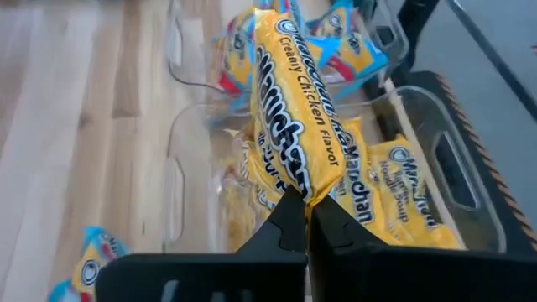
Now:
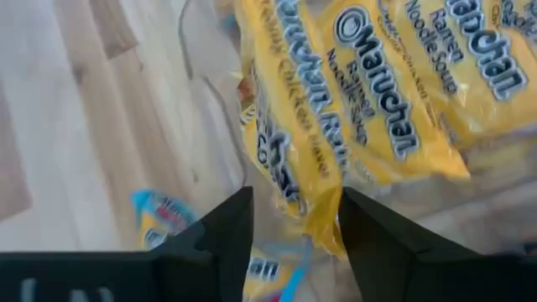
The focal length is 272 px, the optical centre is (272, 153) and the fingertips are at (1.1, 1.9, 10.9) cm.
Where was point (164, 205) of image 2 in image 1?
[108, 244]
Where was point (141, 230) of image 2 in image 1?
[82, 258]
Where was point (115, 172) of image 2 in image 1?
[76, 207]
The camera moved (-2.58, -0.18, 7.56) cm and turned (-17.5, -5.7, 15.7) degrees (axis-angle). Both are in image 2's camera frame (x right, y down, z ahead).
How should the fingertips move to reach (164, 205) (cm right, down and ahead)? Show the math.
Match in image 1: (108, 244)
Lens distortion: small
Corrected for the turn = (108, 244) rotated by (17.5, 5.7, -15.7) degrees = (169, 189)
Parallax in y = 189 - 205 = -16 px
Pixels from centre = 189 - 153 = 36 px
Depth = (focal length * move down - pixels from centre * move ahead) / parallax = (272 * (-0.18) - 36 * 7.56) / (-16) = (-48.96 - 272.16) / (-16) = -321.12 / (-16) = 20.1 cm
Right of the camera = (x - centre x) * depth / focal length = (164 - 272) * 20.1 / 272 = -8.0 cm
Down from the camera = (y - centre y) * depth / focal length = (205 - 153) * 20.1 / 272 = 3.8 cm
From the fingertips = (right, down, depth) - fingertips = (-8.0, 3.8, 20.1) - (1.1, 1.9, 10.9) = (-9.1, 1.9, 9.2) cm
Is that point where the fingertips would close? no
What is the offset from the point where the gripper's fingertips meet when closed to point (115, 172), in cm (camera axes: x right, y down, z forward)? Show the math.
Match in image 1: (76, 207)
Lens distortion: small, but the shift is too small to rely on once the turn is undone
Depth by eye ~ 27.2 cm
Right of the camera ~ -15.9 cm
Down from the camera ~ 1.9 cm
From the fingertips = (right, down, depth) - fingertips = (-15.9, 1.9, 27.2) - (1.1, 1.9, 10.9) = (-17.0, 0.0, 16.3) cm
Is that point where the fingertips would close? no
